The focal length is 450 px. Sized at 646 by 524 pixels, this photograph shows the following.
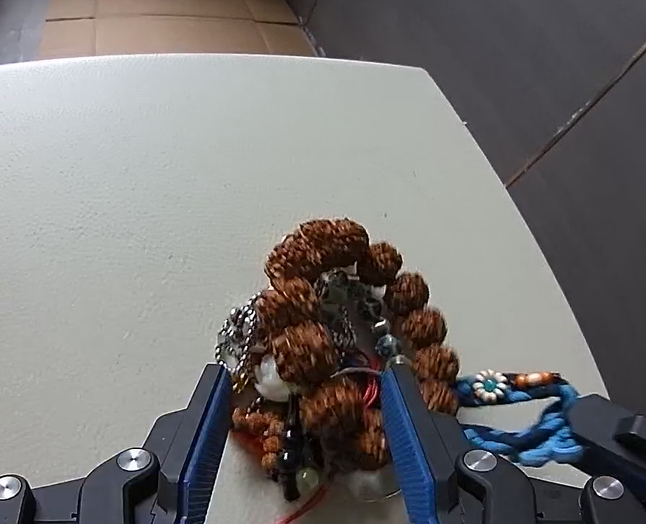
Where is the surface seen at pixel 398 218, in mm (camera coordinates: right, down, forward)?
(38, -22, 221)

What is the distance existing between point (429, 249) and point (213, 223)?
0.106 meters

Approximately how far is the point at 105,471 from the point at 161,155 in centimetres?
14.8

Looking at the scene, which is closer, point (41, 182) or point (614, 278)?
point (41, 182)

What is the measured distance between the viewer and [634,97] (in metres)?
0.441

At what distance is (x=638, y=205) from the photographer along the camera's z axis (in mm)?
466

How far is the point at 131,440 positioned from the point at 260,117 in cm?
16.6

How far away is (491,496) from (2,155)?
20.9cm

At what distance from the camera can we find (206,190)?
0.610 feet

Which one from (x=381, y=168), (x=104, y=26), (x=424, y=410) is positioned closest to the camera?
(x=424, y=410)

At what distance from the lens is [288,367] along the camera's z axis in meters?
0.121

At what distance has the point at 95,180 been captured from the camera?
0.547ft

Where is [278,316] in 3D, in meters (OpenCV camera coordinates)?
(-0.013, 0.016, 0.130)

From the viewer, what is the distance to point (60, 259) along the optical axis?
14.5cm

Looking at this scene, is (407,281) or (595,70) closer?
(407,281)

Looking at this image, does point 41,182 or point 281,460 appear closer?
point 281,460

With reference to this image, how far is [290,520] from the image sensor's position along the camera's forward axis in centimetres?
13.2

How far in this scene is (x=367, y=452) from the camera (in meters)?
0.122

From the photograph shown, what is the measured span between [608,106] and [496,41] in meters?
0.223

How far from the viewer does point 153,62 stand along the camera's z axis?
21.3cm

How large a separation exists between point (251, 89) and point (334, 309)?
14.3 cm

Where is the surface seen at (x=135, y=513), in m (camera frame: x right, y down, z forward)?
(-0.033, 0.045, 0.064)

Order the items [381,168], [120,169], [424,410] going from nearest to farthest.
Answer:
[424,410]
[120,169]
[381,168]
